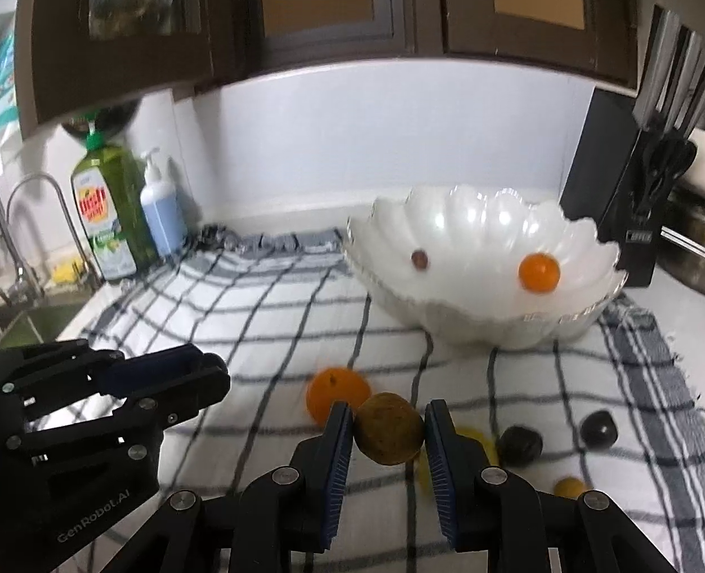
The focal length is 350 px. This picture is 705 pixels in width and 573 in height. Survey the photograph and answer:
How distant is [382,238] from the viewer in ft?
1.296

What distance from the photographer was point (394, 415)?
110 mm

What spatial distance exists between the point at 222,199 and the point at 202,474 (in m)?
0.431

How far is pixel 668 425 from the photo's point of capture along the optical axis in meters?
0.170

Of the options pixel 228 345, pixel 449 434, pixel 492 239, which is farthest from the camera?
pixel 492 239

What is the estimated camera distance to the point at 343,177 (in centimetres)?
49.3

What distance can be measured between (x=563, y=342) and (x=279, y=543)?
30.0cm

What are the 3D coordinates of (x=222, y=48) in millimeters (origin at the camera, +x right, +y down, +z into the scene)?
(-199, -351, 396)

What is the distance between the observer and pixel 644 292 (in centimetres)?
31.5

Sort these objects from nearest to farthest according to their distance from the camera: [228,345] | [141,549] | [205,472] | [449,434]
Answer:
[141,549]
[449,434]
[205,472]
[228,345]

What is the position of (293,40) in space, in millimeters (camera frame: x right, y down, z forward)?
(-116, -439, 500)

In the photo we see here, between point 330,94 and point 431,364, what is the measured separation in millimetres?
374

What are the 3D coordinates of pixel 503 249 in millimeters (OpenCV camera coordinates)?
(186, -49, 401)

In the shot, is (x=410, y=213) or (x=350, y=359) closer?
(x=350, y=359)

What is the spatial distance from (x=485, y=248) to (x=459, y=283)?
85 mm

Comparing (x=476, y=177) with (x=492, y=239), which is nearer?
(x=492, y=239)

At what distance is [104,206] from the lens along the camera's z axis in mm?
413

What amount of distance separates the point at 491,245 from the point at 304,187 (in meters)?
0.282

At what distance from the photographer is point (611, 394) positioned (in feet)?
0.697

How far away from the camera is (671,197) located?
1.011 feet

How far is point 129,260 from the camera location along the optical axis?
466 millimetres

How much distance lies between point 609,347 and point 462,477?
0.279 m

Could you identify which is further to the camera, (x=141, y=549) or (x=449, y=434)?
(x=449, y=434)
